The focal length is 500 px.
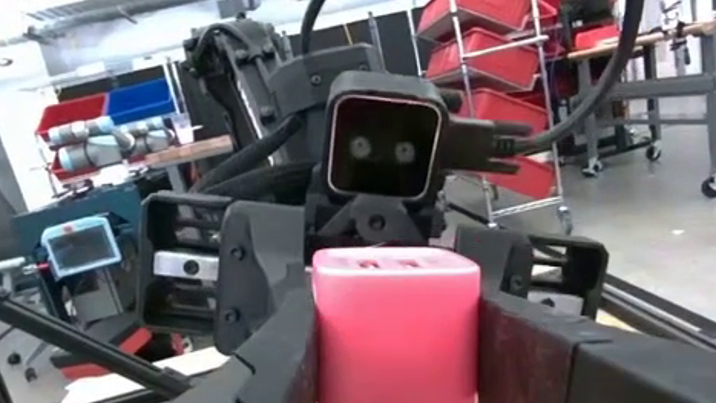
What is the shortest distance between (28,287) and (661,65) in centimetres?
454.0

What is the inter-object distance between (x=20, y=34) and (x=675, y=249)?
5.474 metres

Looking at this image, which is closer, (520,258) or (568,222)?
(520,258)

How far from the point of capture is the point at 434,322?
93mm

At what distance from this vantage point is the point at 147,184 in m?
2.329

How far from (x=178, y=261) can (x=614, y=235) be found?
3057mm

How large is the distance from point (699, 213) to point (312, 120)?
323.4 centimetres

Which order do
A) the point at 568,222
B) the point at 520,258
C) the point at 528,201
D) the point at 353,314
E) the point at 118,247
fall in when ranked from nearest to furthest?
the point at 353,314 < the point at 520,258 < the point at 118,247 < the point at 568,222 < the point at 528,201

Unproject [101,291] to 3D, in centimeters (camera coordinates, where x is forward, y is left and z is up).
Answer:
(231.8, 123.2, -43.4)

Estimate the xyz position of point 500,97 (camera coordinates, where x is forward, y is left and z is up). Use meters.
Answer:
(3.147, -0.870, 0.636)

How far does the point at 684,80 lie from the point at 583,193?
928mm

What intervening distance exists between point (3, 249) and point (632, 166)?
14.230 ft

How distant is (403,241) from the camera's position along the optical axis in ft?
0.690

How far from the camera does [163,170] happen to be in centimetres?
245.8

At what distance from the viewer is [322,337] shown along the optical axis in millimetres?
93

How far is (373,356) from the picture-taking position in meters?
0.092

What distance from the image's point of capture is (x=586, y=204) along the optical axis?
346.1 cm

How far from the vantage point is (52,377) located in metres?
2.330

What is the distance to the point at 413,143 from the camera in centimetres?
21.6

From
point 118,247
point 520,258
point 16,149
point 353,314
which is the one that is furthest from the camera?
point 16,149

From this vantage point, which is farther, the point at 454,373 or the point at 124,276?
the point at 124,276

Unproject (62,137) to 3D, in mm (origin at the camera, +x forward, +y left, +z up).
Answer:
(2225, 1355, 296)

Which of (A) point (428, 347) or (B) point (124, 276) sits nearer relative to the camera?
(A) point (428, 347)
